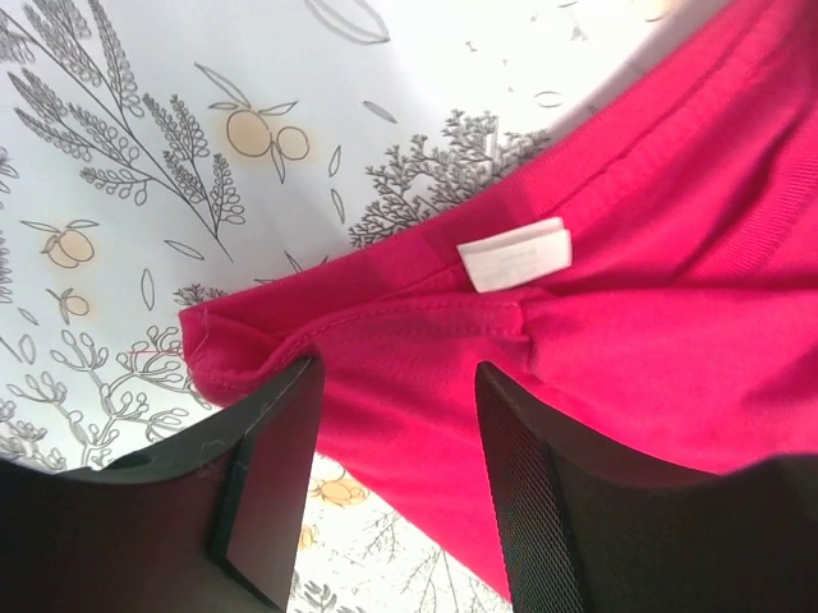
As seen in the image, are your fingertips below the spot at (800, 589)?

no

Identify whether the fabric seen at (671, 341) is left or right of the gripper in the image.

right

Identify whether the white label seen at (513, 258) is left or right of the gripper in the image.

right

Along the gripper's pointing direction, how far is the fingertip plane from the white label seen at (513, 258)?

~0.017 metres

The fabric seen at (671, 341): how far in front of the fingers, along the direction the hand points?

~0.009 metres

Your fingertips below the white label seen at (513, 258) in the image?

yes

